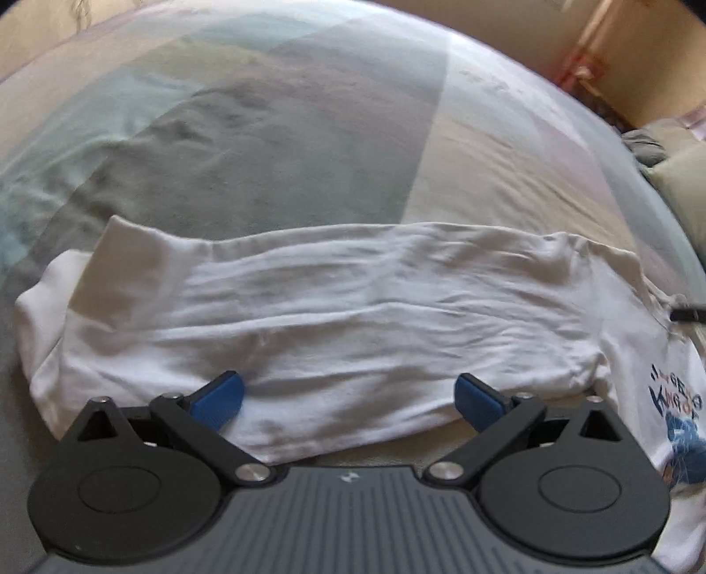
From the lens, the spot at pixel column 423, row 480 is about 6.0 cm away.
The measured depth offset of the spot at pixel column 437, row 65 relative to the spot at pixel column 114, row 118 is 25.1 cm.
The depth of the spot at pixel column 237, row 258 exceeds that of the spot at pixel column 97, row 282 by 6.1 cm.
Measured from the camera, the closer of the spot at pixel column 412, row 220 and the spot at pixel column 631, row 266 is the spot at pixel column 412, row 220.
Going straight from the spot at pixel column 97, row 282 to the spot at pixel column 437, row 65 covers 61.4 cm.
